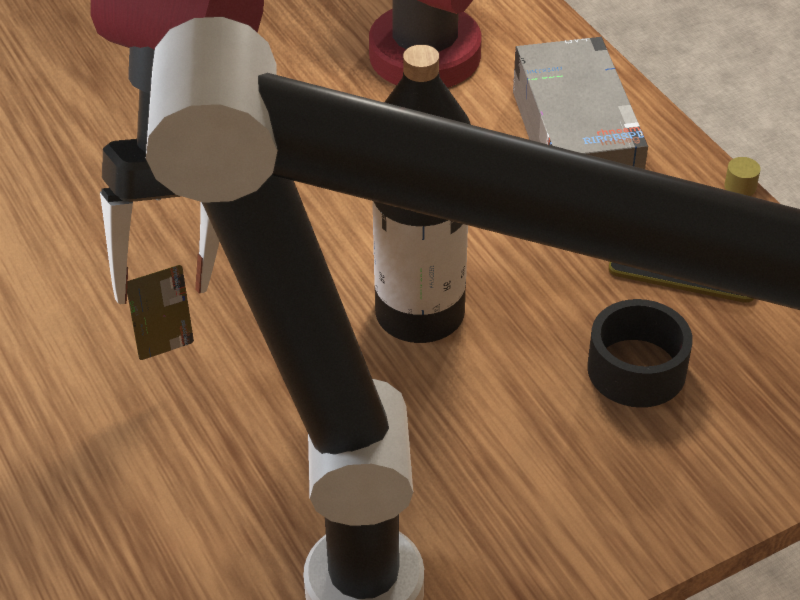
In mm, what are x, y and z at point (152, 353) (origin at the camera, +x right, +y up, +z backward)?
(-227, -49, -1459)

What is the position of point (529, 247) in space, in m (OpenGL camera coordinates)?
(0.132, 0.053, -1.621)

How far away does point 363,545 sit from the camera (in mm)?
1238

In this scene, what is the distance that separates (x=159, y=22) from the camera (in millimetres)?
1263

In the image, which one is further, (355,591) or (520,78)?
(520,78)

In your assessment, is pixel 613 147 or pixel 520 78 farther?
pixel 520 78

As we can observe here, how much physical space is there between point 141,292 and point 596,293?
1.483 feet

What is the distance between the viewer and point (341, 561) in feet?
4.139

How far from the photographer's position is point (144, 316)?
4.709ft

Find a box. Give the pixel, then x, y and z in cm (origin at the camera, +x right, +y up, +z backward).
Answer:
(577,100), at (18.7, 21.0, -168.0)

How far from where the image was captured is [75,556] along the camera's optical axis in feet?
4.477

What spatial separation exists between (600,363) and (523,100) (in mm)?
394

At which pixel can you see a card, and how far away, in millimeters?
(160, 312), 1442 millimeters

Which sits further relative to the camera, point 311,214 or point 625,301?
point 311,214

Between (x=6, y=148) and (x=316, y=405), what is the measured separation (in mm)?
758

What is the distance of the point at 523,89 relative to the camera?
5.686 feet

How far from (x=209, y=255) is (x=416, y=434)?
24.8cm

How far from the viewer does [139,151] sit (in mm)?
1351

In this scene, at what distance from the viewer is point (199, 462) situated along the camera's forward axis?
4.703ft
